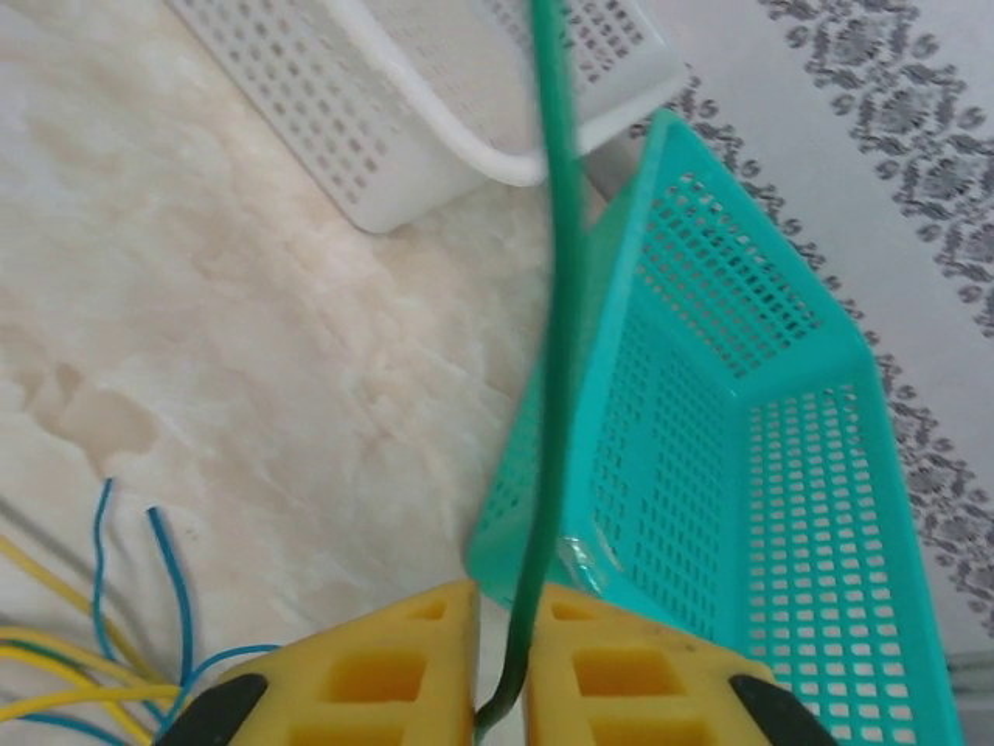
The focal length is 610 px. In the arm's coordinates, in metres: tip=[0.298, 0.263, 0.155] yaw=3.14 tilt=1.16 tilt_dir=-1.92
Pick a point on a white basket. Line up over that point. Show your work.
White basket: pixel (401, 100)
Where the gripper would land: (209, 698)
Gap right in the picture ≈ -0.005 m (measured in the arm's xy plane; from this camera angle, the point appears right of the landing spot)
Gap up in the picture ≈ 0.198 m
Picture right, in the arm's axes = (cos(yaw), sin(yaw)) = (cos(3.14), sin(3.14)) = (-1.000, 0.002)
Picture up, in the arm's axes = (-sin(yaw), cos(yaw)) = (-0.002, -1.000)
Move = gap right × picture right + gap up × picture up = -0.005 × (-1.000, 0.002) + 0.198 × (-0.002, -1.000) = (0.005, -0.198) m
Target = tip + move = (0.298, 0.263) + (0.005, -0.198) = (0.303, 0.065) m
Length of the move = √(0.005² + (-0.198)²) = 0.198 m
Lined up already (within 0.02 m)? 0.198 ≥ 0.02, so no
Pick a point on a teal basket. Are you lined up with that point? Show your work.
Teal basket: pixel (736, 513)
Where the gripper would land: (209, 698)
Gap right in the picture ≈ 0.331 m
Gap up in the picture ≈ 0.139 m
Picture right, in the arm's axes = (cos(yaw), sin(yaw)) = (cos(3.14), sin(3.14)) = (-1.000, 0.002)
Picture up, in the arm's axes = (-sin(yaw), cos(yaw)) = (-0.002, -1.000)
Move = gap right × picture right + gap up × picture up = 0.331 × (-1.000, 0.002) + 0.139 × (-0.002, -1.000) = (-0.331, -0.138) m
Target = tip + move = (0.298, 0.263) + (-0.331, -0.138) = (-0.033, 0.125) m
Length of the move = √((-0.331)² + (-0.138)²) = 0.359 m
Lined up (within 0.02 m)? 0.359 ≥ 0.02, so no
